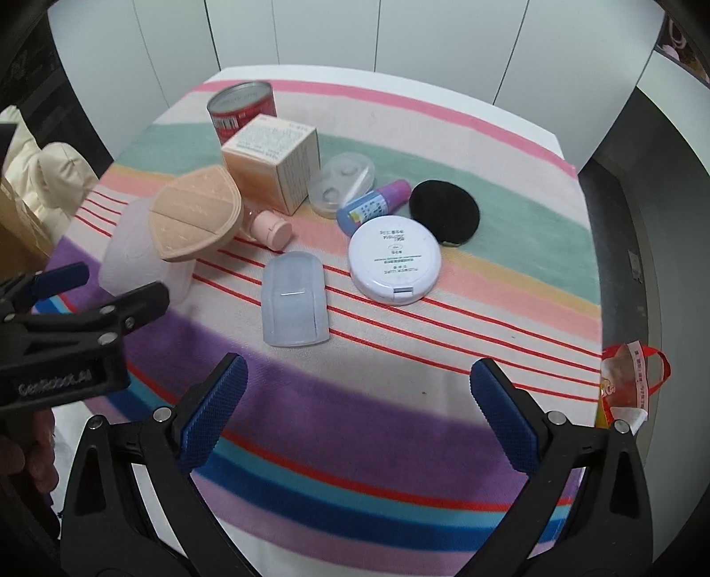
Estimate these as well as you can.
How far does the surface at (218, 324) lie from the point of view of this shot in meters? 0.15 metres
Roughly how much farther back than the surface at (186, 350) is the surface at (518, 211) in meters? 0.06 metres
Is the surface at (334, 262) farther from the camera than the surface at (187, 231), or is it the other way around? the surface at (334, 262)
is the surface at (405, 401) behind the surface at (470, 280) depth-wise no
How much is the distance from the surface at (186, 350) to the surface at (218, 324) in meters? 0.03 metres
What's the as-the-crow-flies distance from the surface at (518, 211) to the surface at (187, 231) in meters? 0.25 metres
